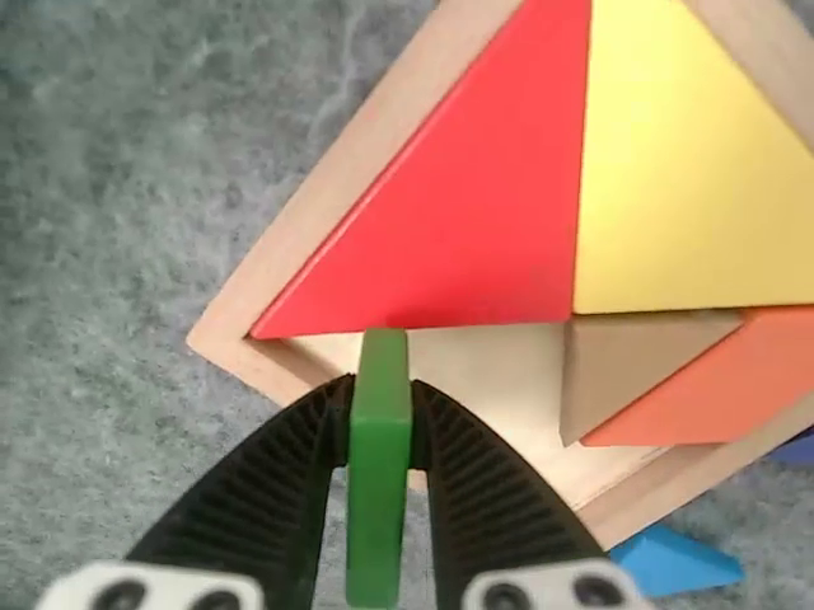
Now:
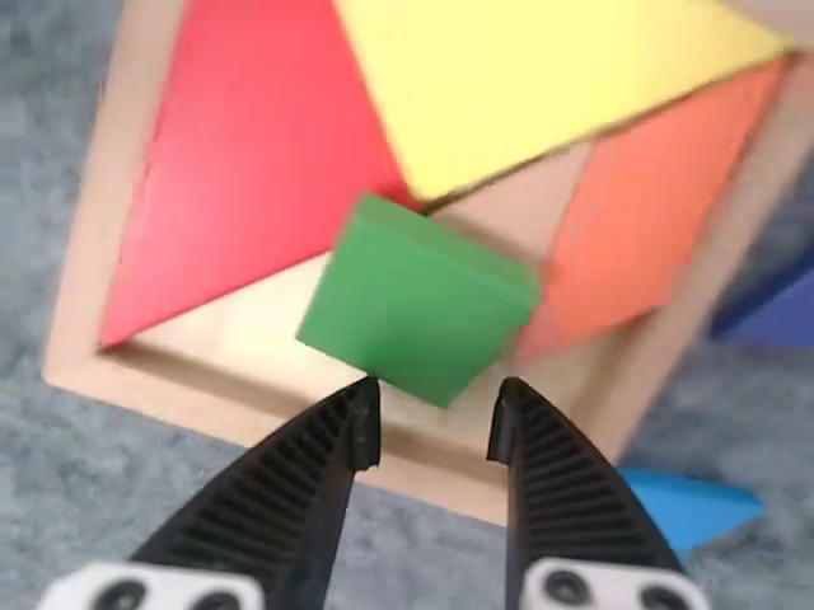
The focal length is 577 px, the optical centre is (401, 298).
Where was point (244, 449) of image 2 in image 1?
hidden
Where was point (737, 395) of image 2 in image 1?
[752, 492]
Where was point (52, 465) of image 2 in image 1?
[153, 417]
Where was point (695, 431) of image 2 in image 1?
[706, 510]
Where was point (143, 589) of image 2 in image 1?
on the gripper
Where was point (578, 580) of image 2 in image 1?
on the gripper
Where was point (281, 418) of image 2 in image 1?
hidden
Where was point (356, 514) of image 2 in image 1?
hidden
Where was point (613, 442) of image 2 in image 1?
[642, 514]
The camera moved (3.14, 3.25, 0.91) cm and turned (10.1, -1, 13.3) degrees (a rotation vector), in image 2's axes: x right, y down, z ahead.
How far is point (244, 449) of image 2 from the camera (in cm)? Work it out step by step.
In image 1: hidden, so can't triangulate
Depth ≈ 13.7 cm
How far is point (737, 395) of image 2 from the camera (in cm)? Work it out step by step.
In image 1: (752, 492)
Lens distortion: small
With the camera's turn undone = (752, 492) rotated by (-10.1, 1, -13.3) degrees = (840, 518)
Shift in y = 518 − 395 = 123 px
Pixels from centre = 518 − 298 = 220 px
Depth = (focal length × move down − pixels from centre × move ahead) / shift = (577 × 3.25 − 220 × 0.91) / 123 = (1875.25 − 200.2) / 123 = 1675.05 / 123 = 13.6 cm
